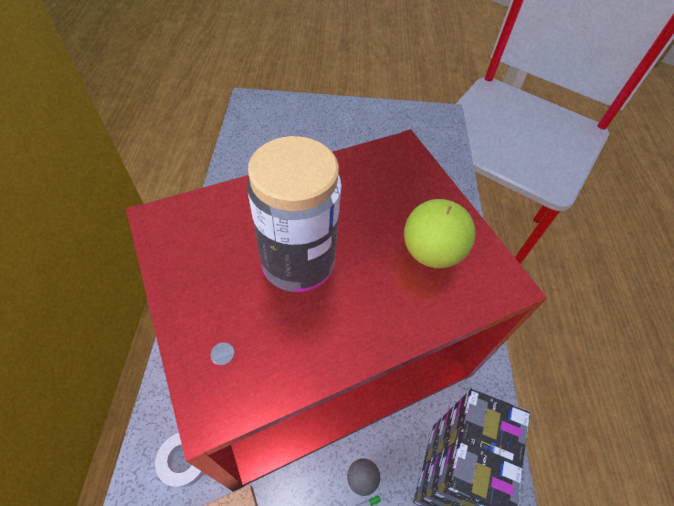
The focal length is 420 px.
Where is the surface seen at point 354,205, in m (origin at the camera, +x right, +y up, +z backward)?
(0.020, 0.052, -0.469)

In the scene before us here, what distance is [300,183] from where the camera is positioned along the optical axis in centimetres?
30.3

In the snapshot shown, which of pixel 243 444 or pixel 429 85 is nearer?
pixel 243 444

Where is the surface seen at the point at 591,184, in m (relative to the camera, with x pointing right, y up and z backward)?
(1.085, 0.291, -1.806)

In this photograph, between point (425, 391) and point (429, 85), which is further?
point (429, 85)

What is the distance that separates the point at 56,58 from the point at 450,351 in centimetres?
96.1

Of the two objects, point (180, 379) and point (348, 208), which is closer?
point (180, 379)

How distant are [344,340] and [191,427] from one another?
14.2 centimetres

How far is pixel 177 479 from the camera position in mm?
502

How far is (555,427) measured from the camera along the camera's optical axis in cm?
123.6

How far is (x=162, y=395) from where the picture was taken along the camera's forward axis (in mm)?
572

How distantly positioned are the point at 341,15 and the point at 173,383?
2633 mm

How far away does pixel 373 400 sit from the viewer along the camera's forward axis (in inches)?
22.37

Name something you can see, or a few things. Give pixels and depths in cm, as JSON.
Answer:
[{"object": "ball", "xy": [363, 477], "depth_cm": 49.3}, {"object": "box", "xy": [475, 460], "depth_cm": 39.0}, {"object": "coin", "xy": [222, 353], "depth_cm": 36.6}]

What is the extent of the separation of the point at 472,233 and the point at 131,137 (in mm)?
1824

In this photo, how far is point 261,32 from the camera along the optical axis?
2352mm

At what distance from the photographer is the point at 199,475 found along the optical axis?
0.510 m

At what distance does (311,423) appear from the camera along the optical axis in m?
0.548
